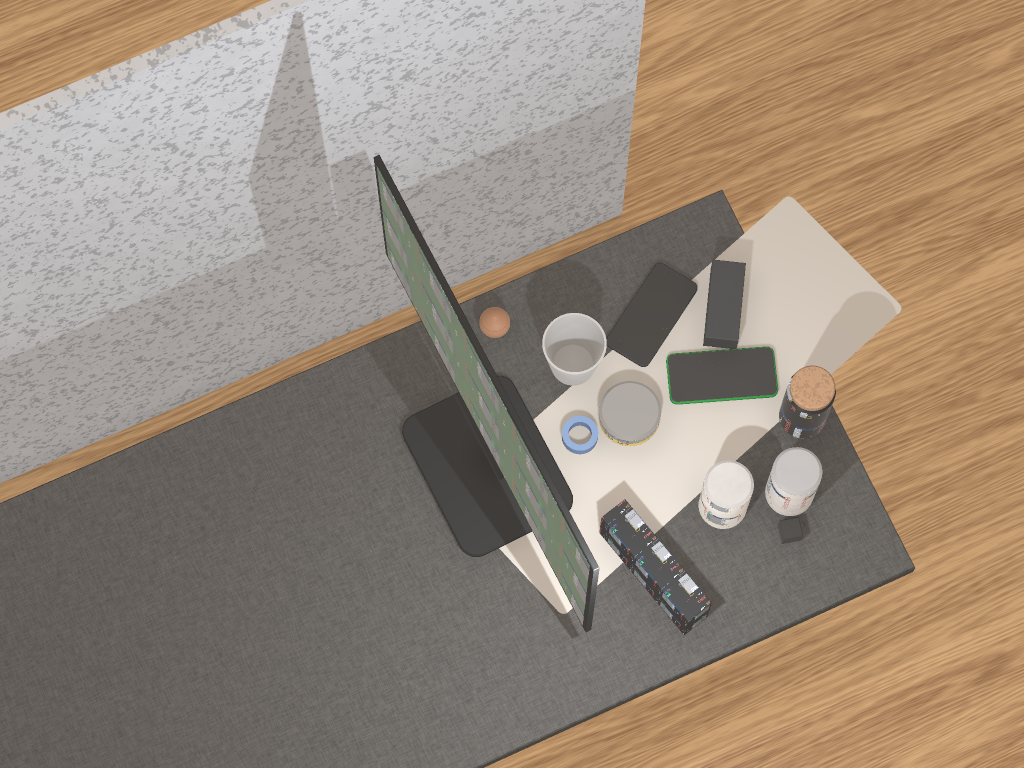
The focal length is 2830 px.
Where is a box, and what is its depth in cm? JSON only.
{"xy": [654, 567], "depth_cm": 373.6}
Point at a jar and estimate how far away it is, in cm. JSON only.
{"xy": [807, 402], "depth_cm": 374.2}
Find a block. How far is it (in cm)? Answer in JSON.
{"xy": [724, 304], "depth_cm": 389.2}
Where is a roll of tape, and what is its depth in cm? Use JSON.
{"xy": [573, 445], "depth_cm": 385.7}
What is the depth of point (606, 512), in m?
3.850
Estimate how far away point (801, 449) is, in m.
3.751
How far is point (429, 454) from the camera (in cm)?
386.3
